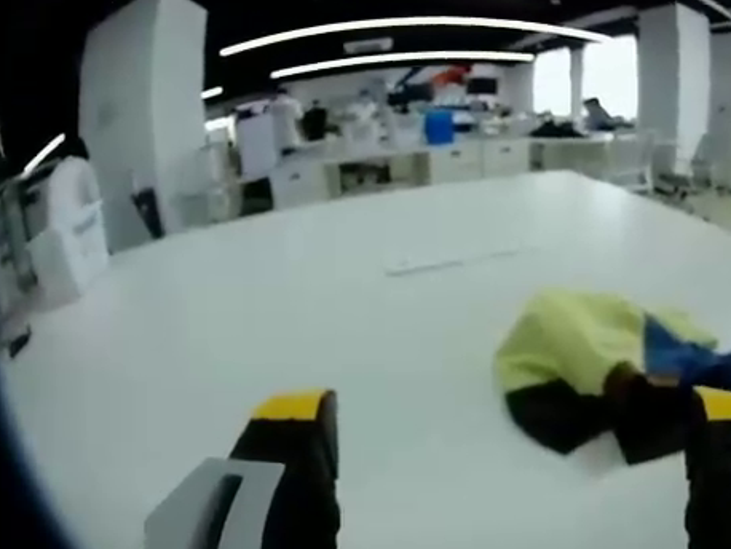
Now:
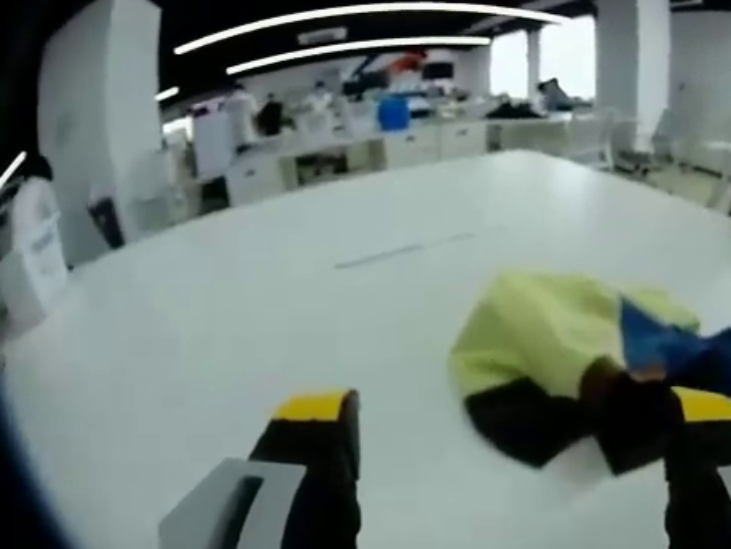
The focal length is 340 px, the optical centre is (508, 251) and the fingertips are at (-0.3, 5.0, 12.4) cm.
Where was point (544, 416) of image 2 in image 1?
[571, 414]
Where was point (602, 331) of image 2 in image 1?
[628, 342]
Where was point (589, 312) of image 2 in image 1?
[620, 327]
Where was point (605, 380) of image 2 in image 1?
[624, 382]
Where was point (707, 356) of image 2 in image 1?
[719, 370]
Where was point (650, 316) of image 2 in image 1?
[671, 334]
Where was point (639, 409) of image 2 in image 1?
[654, 411]
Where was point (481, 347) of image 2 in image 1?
[523, 352]
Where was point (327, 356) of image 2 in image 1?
[365, 358]
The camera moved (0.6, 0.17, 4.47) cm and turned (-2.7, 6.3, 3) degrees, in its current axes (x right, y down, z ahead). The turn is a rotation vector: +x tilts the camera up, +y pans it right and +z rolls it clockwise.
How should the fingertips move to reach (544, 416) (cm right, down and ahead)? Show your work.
Match in image 1: (571, 414)
Lens distortion: too large to triangulate
Depth ≈ 23.7 cm
Right of the camera ≈ 2.7 cm
Down from the camera ≈ 12.7 cm
From the fingertips = (right, down, depth) - fingertips = (2.7, 12.7, 23.7) - (-0.3, 5.0, 12.4) = (3.0, 7.7, 11.3) cm
Between the fingers? no
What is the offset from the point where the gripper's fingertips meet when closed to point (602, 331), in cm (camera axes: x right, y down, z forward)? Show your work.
Match in image 1: (628, 342)
Lens distortion: too large to triangulate
Depth ≈ 25.8 cm
Right of the camera ≈ 7.4 cm
Down from the camera ≈ 6.4 cm
From the fingertips = (right, down, depth) - fingertips = (7.4, 6.4, 25.8) - (-0.3, 5.0, 12.4) = (7.7, 1.4, 13.4) cm
Between the fingers? no
